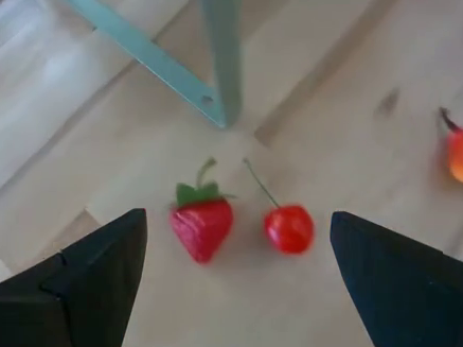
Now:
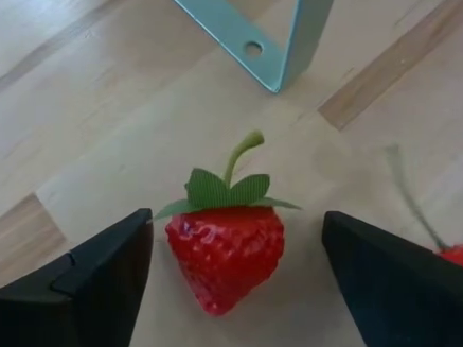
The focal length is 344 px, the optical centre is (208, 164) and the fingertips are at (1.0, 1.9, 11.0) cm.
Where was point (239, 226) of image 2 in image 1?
[205, 211]
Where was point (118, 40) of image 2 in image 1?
[122, 105]
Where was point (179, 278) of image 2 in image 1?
[179, 245]
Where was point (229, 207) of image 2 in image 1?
[199, 201]
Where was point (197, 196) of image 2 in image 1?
[181, 198]
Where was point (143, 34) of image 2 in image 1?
[138, 99]
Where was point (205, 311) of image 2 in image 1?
[195, 262]
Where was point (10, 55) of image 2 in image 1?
[54, 122]
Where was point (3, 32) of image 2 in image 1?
[47, 106]
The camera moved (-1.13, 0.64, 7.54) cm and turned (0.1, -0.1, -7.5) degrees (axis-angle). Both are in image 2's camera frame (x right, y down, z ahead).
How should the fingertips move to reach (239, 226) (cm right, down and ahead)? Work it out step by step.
In image 1: (205, 211)
Lens distortion: small
With the camera's turn undone = (205, 211) rotated by (-0.1, 0.1, 7.5) degrees = (199, 211)
Shift in x = 199 - 239 = -40 px
Pixels from centre = 199 - 208 = -9 px
Depth = (focal length × move right - pixels from centre × move ahead) / shift = (344 × (-1.13) - (-9) × 7.54) / (-40) = (-388.72 - (-67.86)) / (-40) = -320.86 / (-40) = 8.0 cm
Right of the camera = (x - centre x) × depth / focal length = (239 - 208) × 8.0 / 344 = 0.7 cm
Down from the camera = (y - centre y) × depth / focal length = (226 - 164) × 8.0 / 344 = 1.4 cm
From the fingertips = (right, down, depth) - fingertips = (0.7, 1.4, 8.0) - (1.0, 1.9, 11.0) = (-0.3, -0.5, -3.0) cm
Would closing now pinch that exact spot? maybe
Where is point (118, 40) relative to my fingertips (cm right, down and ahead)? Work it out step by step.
In image 1: (122, 105)
Lens distortion: small
With the camera's turn undone = (122, 105) rotated by (-0.1, 0.1, 7.5) degrees = (131, 95)
Shift in y = 95 - 40 = 55 px
Pixels from centre = 95 - 164 = -69 px
Depth = (focal length × move down - pixels from centre × move ahead) / shift = (344 × 0.64 - (-69) × 7.54) / 55 = (220.16 - (-520.26)) / 55 = 740.42 / 55 = 13.5 cm
Right of the camera = (x - centre x) × depth / focal length = (118 - 208) × 13.5 / 344 = -3.5 cm
Down from the camera = (y - centre y) × depth / focal length = (40 - 164) × 13.5 / 344 = -4.9 cm
From the fingertips = (right, down, depth) - fingertips = (-3.5, -4.9, 13.5) - (1.0, 1.9, 11.0) = (-4.5, -6.8, 2.5) cm
Would closing now pinch that exact spot? no
